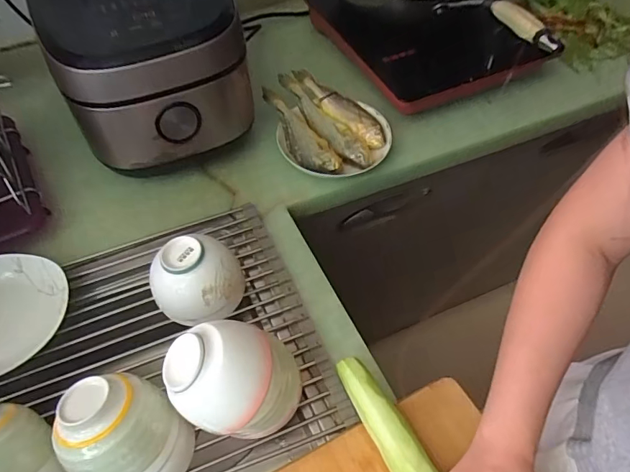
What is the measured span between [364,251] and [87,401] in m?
0.583

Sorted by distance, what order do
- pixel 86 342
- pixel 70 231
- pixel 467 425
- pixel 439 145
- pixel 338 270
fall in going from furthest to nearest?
pixel 338 270, pixel 439 145, pixel 70 231, pixel 86 342, pixel 467 425

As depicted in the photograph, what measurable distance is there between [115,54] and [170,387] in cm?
39.9

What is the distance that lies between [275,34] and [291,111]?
298mm

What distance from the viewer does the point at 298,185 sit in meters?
0.720

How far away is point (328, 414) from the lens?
0.496 m

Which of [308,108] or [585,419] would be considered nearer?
[585,419]

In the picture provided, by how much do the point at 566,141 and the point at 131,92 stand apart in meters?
0.829

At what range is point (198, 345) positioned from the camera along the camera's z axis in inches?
16.51

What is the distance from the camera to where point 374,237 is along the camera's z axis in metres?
0.876

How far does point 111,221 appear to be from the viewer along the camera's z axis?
2.204 feet

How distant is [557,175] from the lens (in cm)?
100.1

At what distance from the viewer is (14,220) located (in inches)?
26.04

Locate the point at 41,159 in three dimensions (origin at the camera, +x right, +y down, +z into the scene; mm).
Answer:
(-452, -123, 758)

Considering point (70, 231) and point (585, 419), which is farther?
point (70, 231)

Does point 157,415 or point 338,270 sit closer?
point 157,415

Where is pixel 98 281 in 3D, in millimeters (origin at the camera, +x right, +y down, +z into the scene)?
(-295, 63, 610)

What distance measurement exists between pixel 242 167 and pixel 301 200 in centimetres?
11.5

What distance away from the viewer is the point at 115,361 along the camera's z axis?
1.780 feet

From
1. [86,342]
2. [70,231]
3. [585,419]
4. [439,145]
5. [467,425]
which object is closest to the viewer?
[585,419]

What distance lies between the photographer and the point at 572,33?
0.948 metres

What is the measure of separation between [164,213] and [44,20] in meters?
0.274

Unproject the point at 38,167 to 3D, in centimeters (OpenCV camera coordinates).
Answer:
(-45.4, -11.1, 75.2)
